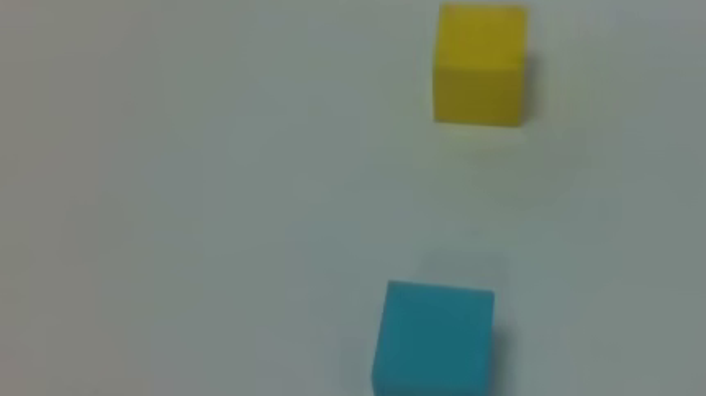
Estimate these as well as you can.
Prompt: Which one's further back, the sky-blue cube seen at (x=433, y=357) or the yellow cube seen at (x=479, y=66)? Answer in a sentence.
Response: In this photo, of the sky-blue cube seen at (x=433, y=357) and the yellow cube seen at (x=479, y=66), the more distant one is the yellow cube.

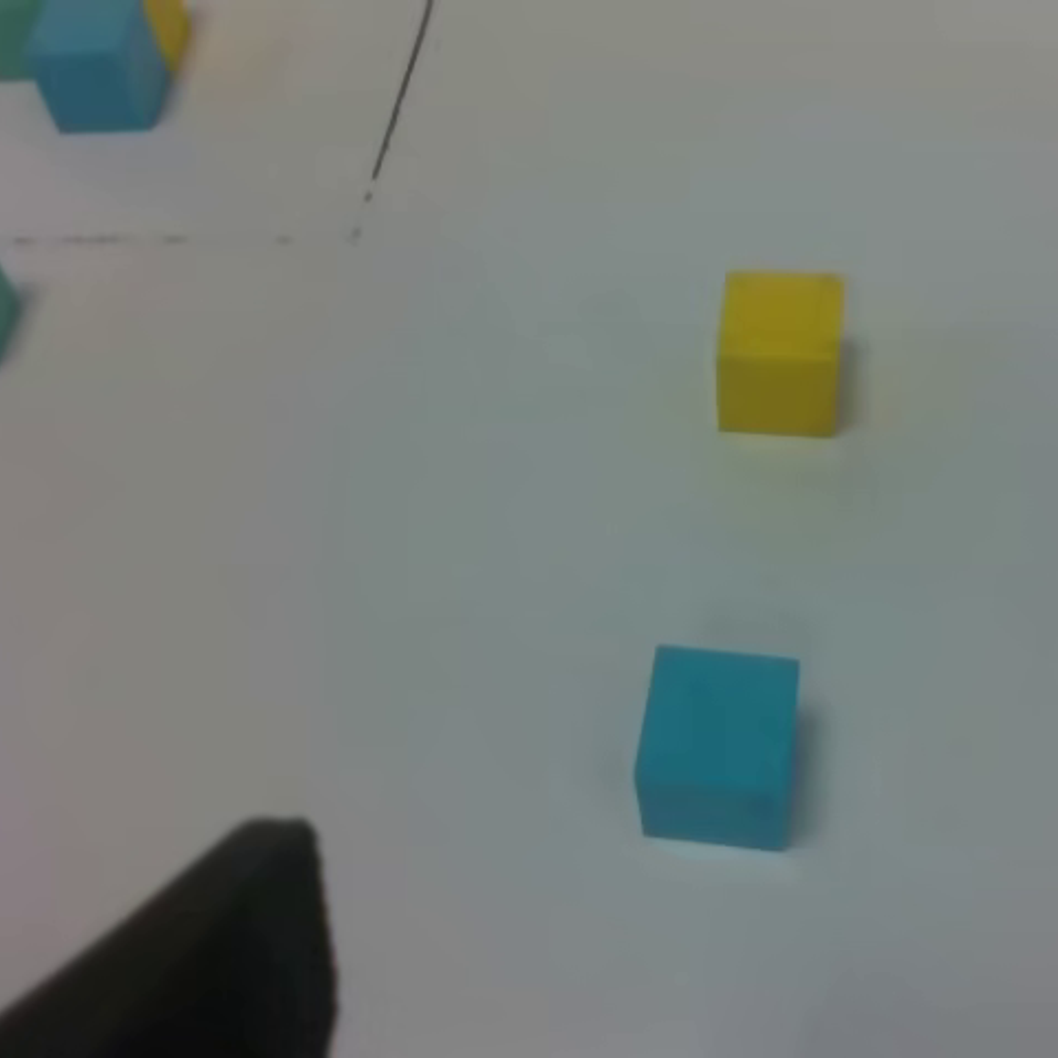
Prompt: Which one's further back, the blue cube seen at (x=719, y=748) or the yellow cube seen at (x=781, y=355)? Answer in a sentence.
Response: In this photo, of the blue cube seen at (x=719, y=748) and the yellow cube seen at (x=781, y=355), the more distant one is the yellow cube.

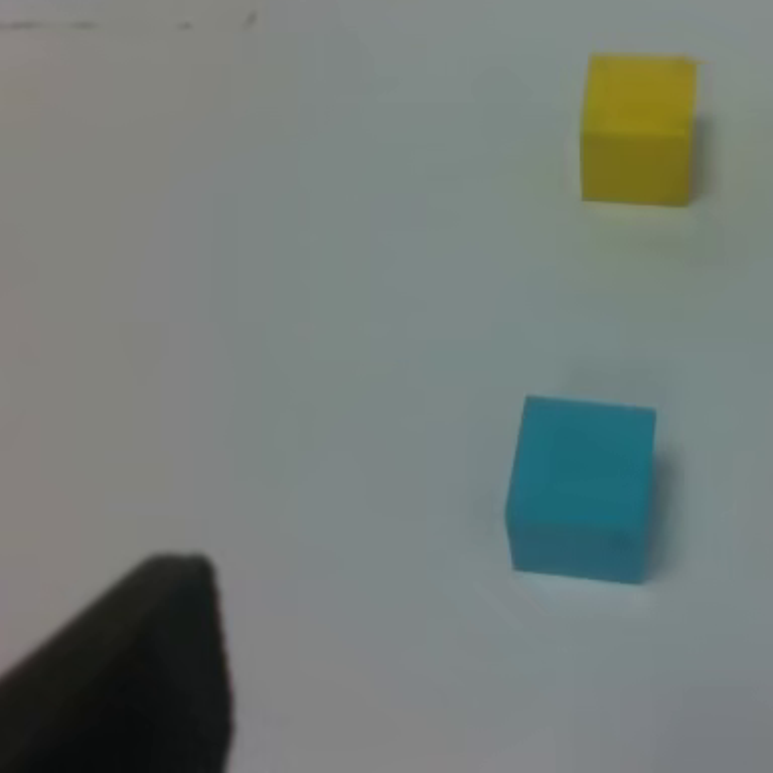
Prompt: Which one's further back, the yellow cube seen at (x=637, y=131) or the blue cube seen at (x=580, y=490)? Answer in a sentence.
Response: In this photo, of the yellow cube seen at (x=637, y=131) and the blue cube seen at (x=580, y=490), the more distant one is the yellow cube.

